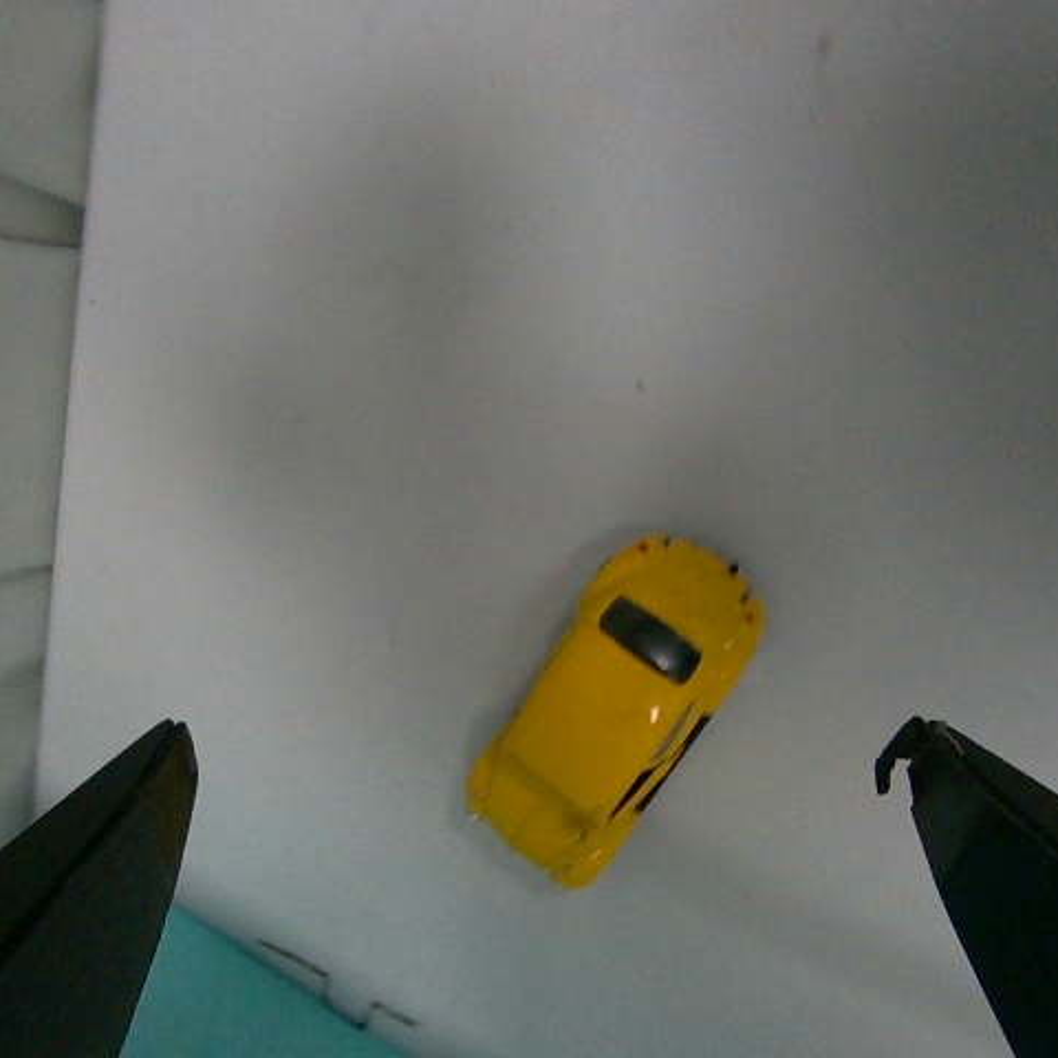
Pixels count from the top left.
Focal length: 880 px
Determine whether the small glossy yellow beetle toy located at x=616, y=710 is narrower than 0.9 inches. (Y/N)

N

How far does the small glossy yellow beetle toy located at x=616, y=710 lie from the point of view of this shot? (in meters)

0.216 meters, roughly.

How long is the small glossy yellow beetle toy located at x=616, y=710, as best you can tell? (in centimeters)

10.0 centimeters or so.

